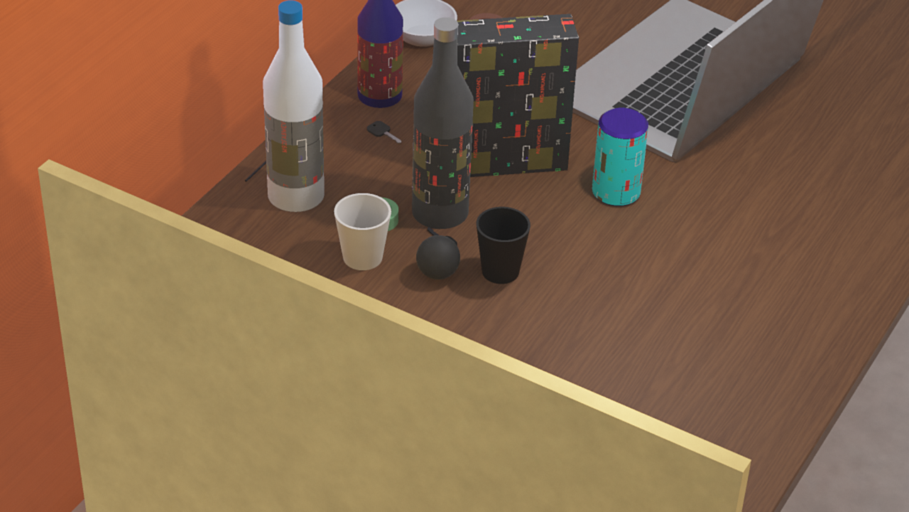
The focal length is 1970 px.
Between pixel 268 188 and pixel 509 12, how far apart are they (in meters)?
0.57

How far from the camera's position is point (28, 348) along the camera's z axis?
116.26 inches

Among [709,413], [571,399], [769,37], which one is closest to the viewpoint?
[571,399]

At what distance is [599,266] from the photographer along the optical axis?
2.56 meters

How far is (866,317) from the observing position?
8.213 ft

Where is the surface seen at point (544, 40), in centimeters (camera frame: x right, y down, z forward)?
(11.7, -28.0, 255.9)

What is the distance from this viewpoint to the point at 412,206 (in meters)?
2.62

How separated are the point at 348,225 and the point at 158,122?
66.5cm

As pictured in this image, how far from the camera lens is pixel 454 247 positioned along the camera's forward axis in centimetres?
250.8

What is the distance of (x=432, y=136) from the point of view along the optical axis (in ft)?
8.23

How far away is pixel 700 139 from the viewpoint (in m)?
2.76

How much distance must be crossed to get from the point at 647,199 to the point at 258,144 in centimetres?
91.3

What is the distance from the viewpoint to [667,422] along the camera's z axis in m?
2.35

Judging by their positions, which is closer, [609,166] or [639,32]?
[609,166]

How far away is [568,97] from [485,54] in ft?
0.46

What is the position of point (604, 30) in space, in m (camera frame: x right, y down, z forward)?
(0.226, -0.340, 2.968)

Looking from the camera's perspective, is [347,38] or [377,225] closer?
[377,225]
